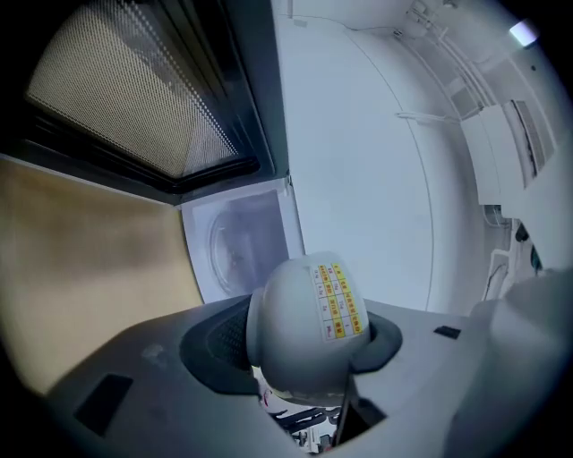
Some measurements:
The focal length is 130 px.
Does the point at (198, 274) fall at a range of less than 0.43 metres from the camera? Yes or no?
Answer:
Yes.
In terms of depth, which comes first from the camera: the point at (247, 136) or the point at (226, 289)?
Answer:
The point at (247, 136).
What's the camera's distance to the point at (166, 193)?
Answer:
Around 0.161 metres.
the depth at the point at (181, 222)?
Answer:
Around 0.237 metres.
